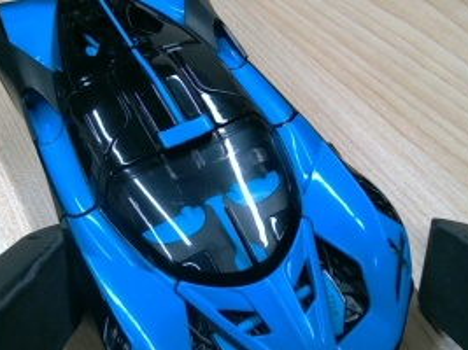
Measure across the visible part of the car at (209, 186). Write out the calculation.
Real size ≈ 5.6 cm
Opposite edges: (76, 242), (323, 139)
Size in the image = sqrt((323 - 76)^2 + (242 - 139)^2) = 268 px
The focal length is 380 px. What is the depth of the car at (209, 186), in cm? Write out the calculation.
Depth = focal length * real size / size in the image = 380 * 5.6 / 268 = 7.9 cm
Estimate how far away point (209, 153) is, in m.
0.076
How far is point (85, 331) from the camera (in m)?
0.089
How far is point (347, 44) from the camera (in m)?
0.145
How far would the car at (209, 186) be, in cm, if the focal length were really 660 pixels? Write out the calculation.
Depth = focal length * real size / size in the image = 660 * 5.6 / 268 = 13.8 cm
